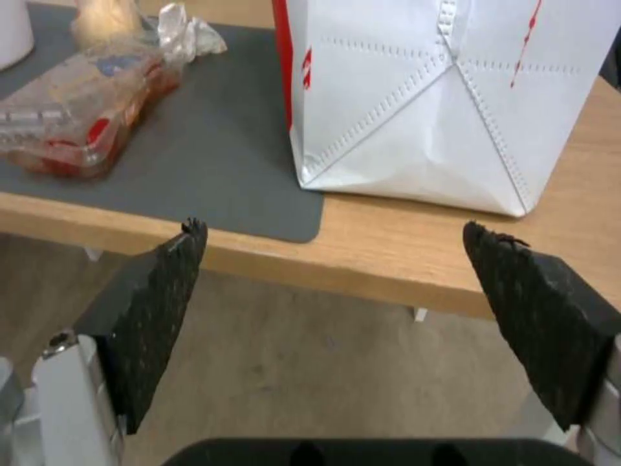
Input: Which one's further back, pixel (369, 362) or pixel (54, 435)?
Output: Pixel (369, 362).
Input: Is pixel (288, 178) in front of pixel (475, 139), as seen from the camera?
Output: No.
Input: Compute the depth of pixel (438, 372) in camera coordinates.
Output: 0.92 meters.
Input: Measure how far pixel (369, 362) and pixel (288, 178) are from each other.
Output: 0.73 meters.
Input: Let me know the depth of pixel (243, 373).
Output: 0.88 meters.
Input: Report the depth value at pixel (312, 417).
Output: 0.82 meters.
